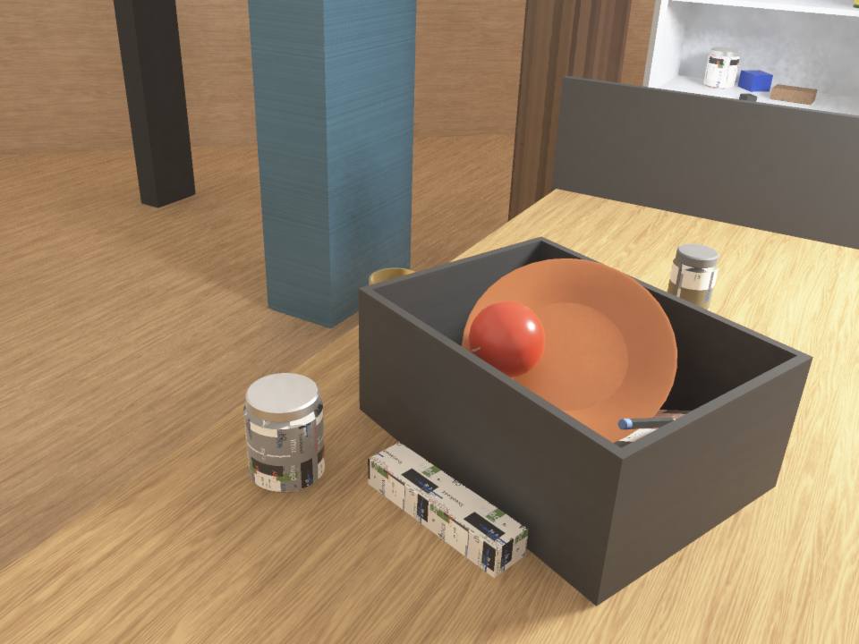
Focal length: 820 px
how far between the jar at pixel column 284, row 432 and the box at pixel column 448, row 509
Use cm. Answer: 18.6cm
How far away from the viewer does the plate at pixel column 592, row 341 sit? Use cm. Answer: 92.2cm
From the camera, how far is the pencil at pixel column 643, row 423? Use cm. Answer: 81.1cm
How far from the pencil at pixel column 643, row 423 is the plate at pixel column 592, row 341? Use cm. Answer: 14.0cm
